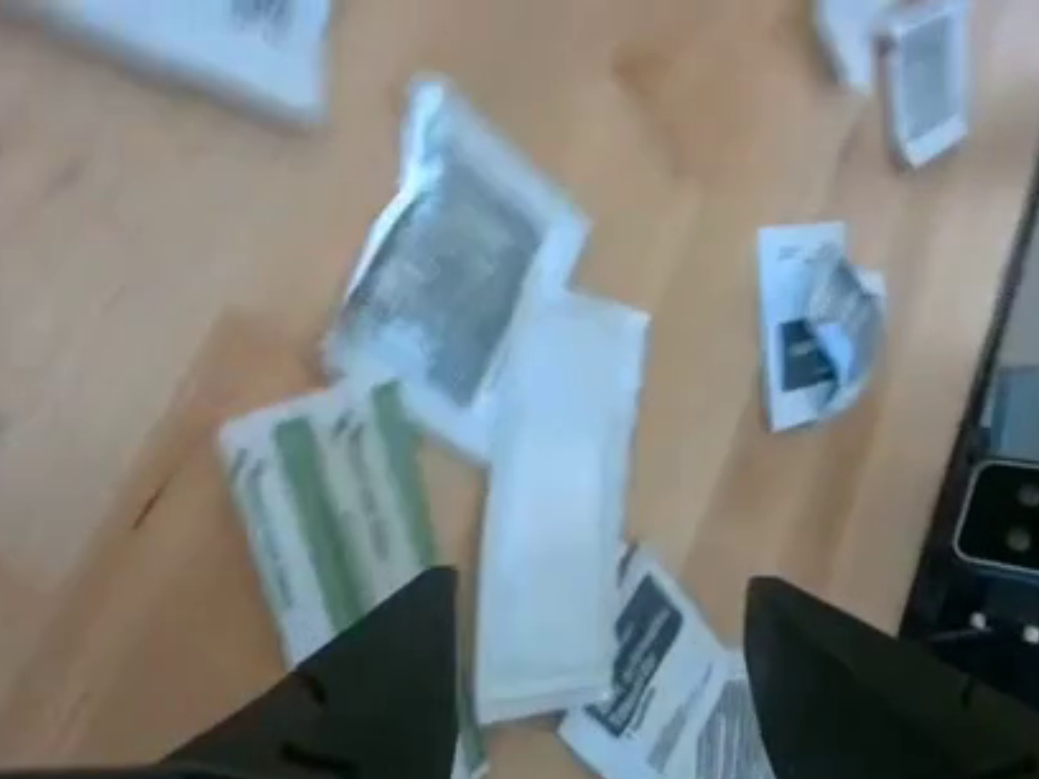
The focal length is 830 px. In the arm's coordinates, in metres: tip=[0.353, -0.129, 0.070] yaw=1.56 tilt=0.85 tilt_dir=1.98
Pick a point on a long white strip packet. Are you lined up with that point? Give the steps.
Long white strip packet: pixel (553, 497)
Going straight down, the gripper lands at: (367, 566)
Error right in the picture ~ 0.045 m
Error up in the picture ~ 0.010 m
Picture right, in the arm's axes = (cos(yaw), sin(yaw)) = (cos(1.56), sin(1.56)) = (0.011, 1.000)
Picture up, in the arm's axes = (-sin(yaw), cos(yaw)) = (-1.000, 0.011)
Move = error right * picture right + error up * picture up = 0.045 * (0.011, 1.000) + 0.010 * (-1.000, 0.011) = (-0.010, 0.045) m
New position = tip + move = (0.353, -0.129) + (-0.010, 0.045) = (0.343, -0.084) m
Length of the move = sqrt((-0.010)**2 + 0.045**2) = 0.046 m
Lined up (within 0.02 m)? 0.046 >= 0.02, so no
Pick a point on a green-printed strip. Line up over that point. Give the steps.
Green-printed strip: pixel (329, 520)
Going straight down, the gripper lands at: (367, 566)
Error right in the picture ~ -0.008 m
Error up in the picture ~ 0.009 m
Picture right, in the arm's axes = (cos(yaw), sin(yaw)) = (cos(1.56), sin(1.56)) = (0.011, 1.000)
Picture up, in the arm's axes = (-sin(yaw), cos(yaw)) = (-1.000, 0.011)
Move = error right * picture right + error up * picture up = -0.008 * (0.011, 1.000) + 0.009 * (-1.000, 0.011) = (-0.009, -0.008) m
New position = tip + move = (0.353, -0.129) + (-0.009, -0.008) = (0.344, -0.137) m
Length of the move = sqrt((-0.009)**2 + (-0.008)**2) = 0.012 m
Already lined up (within 0.02 m)? 0.012 < 0.02, so yes
